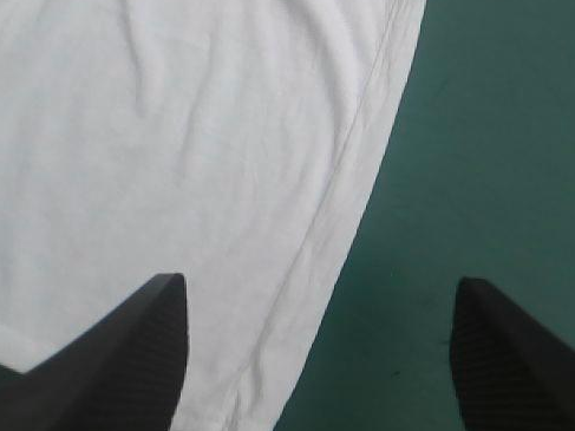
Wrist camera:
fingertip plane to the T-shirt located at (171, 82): 9.4 in.
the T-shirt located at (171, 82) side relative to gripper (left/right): Left.
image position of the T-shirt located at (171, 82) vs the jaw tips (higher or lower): Higher.
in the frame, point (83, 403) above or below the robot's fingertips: Below.
